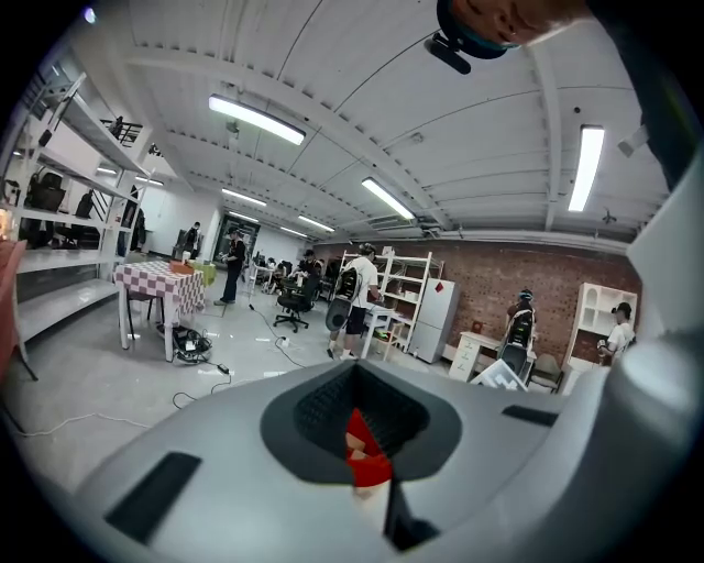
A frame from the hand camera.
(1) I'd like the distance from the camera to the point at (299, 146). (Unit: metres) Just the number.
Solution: 2.06
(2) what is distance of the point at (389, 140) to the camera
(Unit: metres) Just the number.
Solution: 1.64
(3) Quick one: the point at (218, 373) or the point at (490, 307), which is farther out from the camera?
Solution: point at (490, 307)
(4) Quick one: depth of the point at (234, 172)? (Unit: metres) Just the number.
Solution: 2.93
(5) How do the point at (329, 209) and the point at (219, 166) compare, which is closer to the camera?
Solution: point at (219, 166)
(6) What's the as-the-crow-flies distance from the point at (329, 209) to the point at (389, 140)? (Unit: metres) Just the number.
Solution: 2.91
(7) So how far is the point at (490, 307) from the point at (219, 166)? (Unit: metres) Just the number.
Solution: 6.22
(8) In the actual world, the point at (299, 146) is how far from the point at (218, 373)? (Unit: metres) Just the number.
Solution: 3.04
